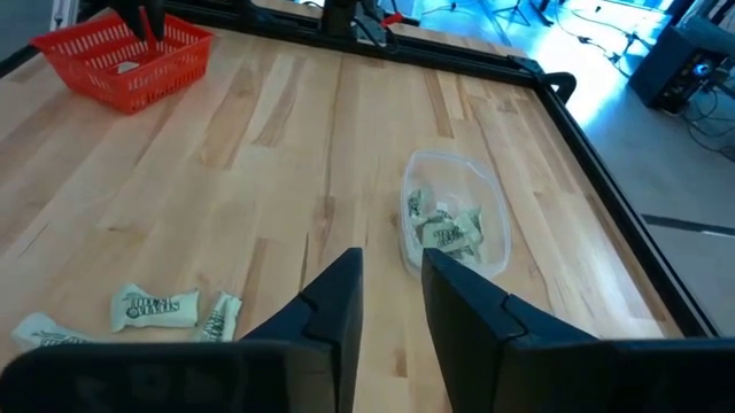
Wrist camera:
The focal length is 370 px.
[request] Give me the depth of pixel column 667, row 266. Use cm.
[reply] 38.6 cm
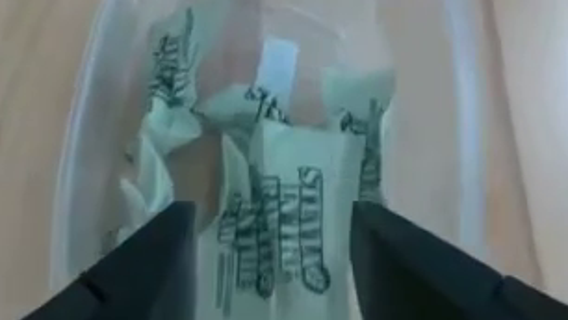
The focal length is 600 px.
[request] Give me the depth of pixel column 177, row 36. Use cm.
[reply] 17.6 cm
